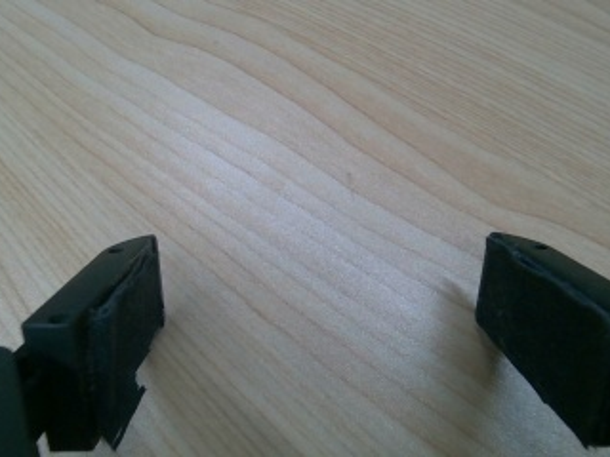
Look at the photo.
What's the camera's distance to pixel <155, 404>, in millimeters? ~91 mm.
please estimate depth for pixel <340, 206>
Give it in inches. ~4.7 in.
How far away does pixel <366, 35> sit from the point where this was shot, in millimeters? ~157 mm.
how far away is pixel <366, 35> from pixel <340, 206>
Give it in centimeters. ~7.8 cm.
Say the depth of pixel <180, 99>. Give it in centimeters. ~13.6 cm.
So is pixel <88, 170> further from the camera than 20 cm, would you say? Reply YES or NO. NO.
